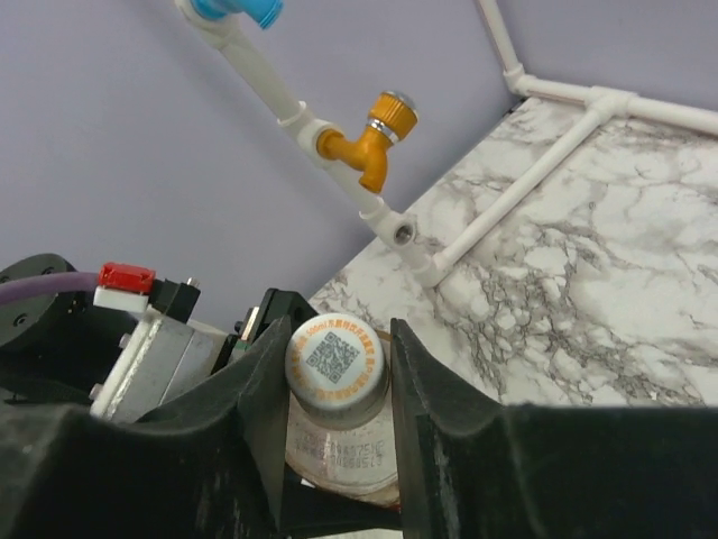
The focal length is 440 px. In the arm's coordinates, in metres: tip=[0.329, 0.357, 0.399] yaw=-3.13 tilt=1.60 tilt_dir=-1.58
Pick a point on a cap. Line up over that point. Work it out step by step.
Cap: at (334, 364)
Spot straight below the gripper: (571, 536)
Gap right in the picture ≈ 0.008 m (measured in the arm's xy plane; from this camera angle, the point appears left of the landing spot)
Gap up in the picture ≈ -0.023 m (measured in the arm's xy plane; from this camera angle, the point appears above the landing spot)
Picture right, in the arm's axes = (cos(yaw), sin(yaw)) = (cos(-3.13), sin(-3.13)) = (-1.000, -0.012)
Picture up, in the arm's axes = (-sin(yaw), cos(yaw)) = (0.012, -1.000)
Move = gap right × picture right + gap up × picture up = 0.008 × (-1.000, -0.012) + (-0.023) × (0.012, -1.000) = (-0.008, 0.023) m
Target = tip + move = (0.329, 0.357) + (-0.008, 0.023) = (0.321, 0.380) m
Distance to move = √((-0.008)² + 0.023²) = 0.024 m
Lined up before the move (within 0.02 m)? 0.024 ≥ 0.02, so no
